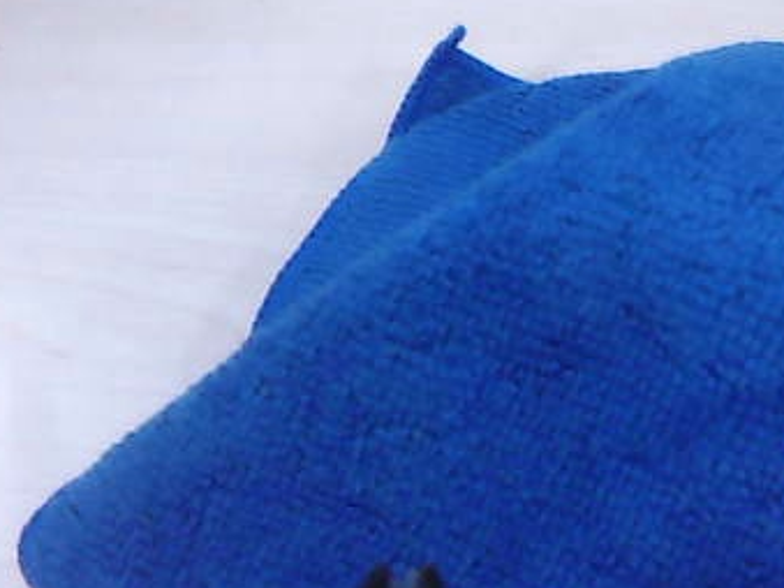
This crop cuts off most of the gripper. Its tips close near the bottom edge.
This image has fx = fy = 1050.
Query: Compute the distance along the gripper's forward axis from the finger tips to the rag @ (741, 359). Round it.
Result: Estimated 4 centimetres.
Query: Which way is the rag @ (741, 359) from the fingertips, left or right, and how far? Round it.
Result: From here, 4 centimetres right.
